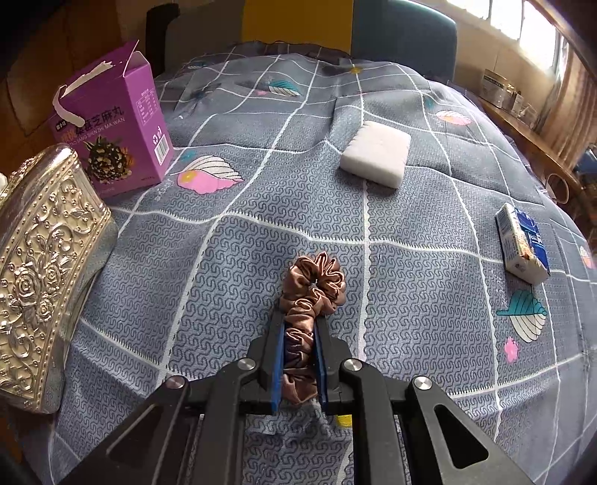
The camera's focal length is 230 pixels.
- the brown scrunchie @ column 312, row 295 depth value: 11.6 centimeters.
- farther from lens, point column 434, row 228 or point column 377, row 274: Point column 434, row 228.
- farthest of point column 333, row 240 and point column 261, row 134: Point column 261, row 134.
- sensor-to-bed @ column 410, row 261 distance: 14.6 centimeters.
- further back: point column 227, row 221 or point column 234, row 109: Point column 234, row 109.
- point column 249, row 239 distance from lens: 14.7 centimeters.
